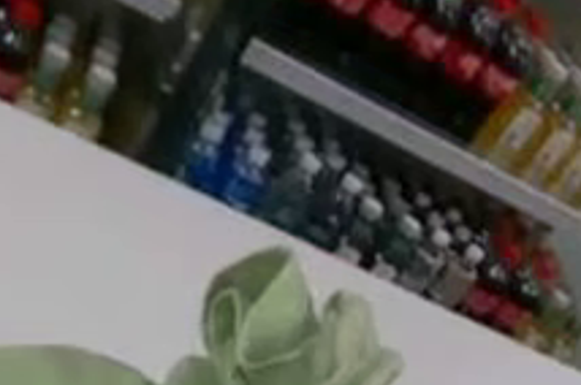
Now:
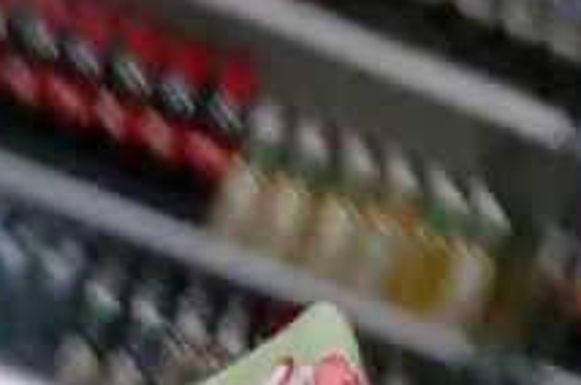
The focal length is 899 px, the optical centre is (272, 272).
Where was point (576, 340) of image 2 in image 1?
[292, 11]
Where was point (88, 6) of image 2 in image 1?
out of view
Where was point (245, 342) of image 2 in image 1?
out of view
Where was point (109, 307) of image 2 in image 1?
out of view
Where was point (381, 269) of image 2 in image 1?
out of view
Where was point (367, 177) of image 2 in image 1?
out of view
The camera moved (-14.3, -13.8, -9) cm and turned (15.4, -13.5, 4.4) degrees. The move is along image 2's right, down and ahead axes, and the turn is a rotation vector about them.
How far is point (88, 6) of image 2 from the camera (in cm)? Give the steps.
Same point in image 1: out of view, so can't triangulate
Depth by eye ≈ 136.2 cm
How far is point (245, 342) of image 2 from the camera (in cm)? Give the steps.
Same point in image 1: out of view, so can't triangulate
Depth by eye ≈ 142.1 cm
